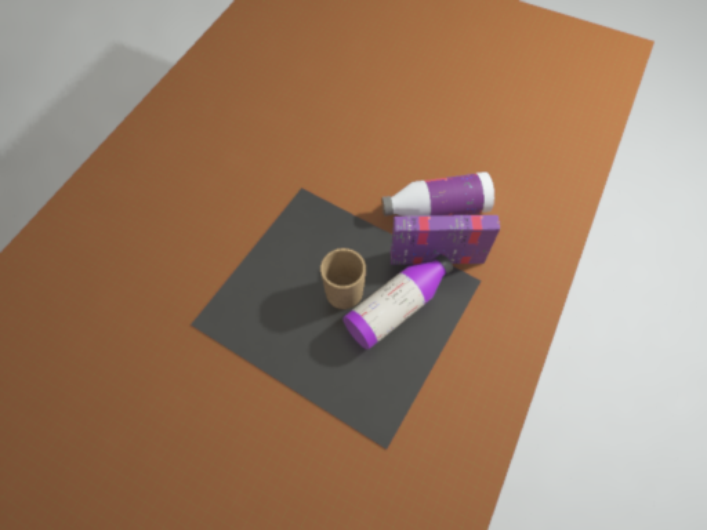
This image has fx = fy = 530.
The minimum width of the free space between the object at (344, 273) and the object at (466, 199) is 105 mm.
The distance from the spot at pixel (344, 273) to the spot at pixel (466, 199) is 217 mm.
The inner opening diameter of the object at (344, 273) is 55 mm.
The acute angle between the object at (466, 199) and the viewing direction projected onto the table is 81°.
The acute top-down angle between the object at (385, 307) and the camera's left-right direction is 40°.
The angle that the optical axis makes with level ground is 62°.
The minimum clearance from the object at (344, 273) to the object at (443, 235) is 55 mm.
